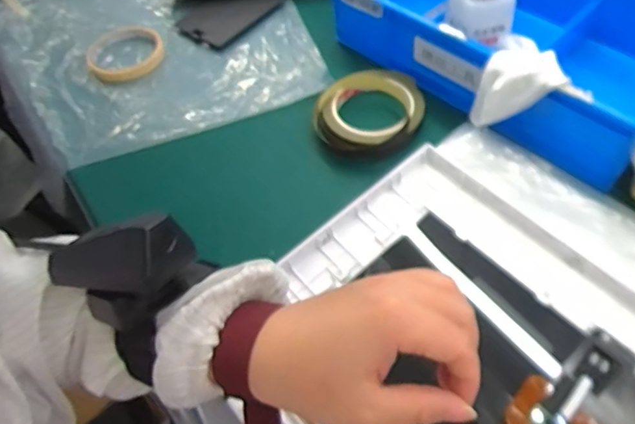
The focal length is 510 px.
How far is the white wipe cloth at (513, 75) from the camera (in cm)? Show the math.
Edge pixels: (469, 118), (559, 63)
Physical span ≈ 9.4 cm
Span in the image = √((559 - 469)² + (118 - 63)²) = 105 px
Depth = focal length · physical span / span in the image = 510 · 9.4 / 105 = 45.7 cm
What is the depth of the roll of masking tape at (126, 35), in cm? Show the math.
Edge pixels: (86, 54), (164, 54)
Physical span ≈ 9.4 cm
Span in the image = 164 - 86 = 78 px
Depth = focal length · physical span / span in the image = 510 · 9.4 / 78 = 61.5 cm
